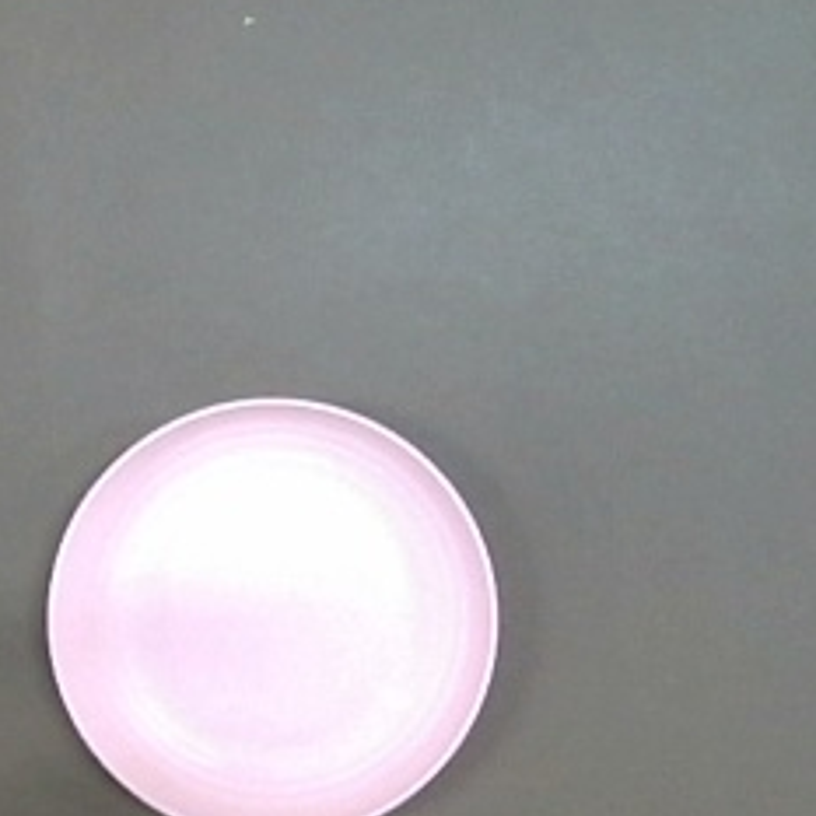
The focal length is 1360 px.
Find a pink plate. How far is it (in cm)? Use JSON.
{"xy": [267, 600], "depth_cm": 61.0}
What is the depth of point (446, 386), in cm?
60.4
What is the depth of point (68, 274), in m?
0.604
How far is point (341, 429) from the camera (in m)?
0.592
